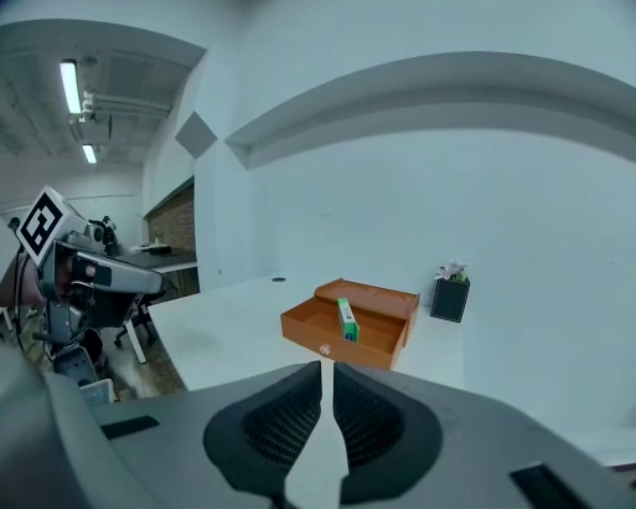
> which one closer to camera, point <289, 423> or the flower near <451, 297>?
Point <289, 423>, I think.
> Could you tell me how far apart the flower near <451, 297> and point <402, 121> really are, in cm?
Approximately 61.0 cm.
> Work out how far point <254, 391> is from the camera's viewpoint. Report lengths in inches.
The depth is 2.4 in.
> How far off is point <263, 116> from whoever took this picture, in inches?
I'd estimate 29.9 in.
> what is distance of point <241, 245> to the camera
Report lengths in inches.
45.0 in.
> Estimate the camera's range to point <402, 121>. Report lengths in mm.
I'd say 554 mm.
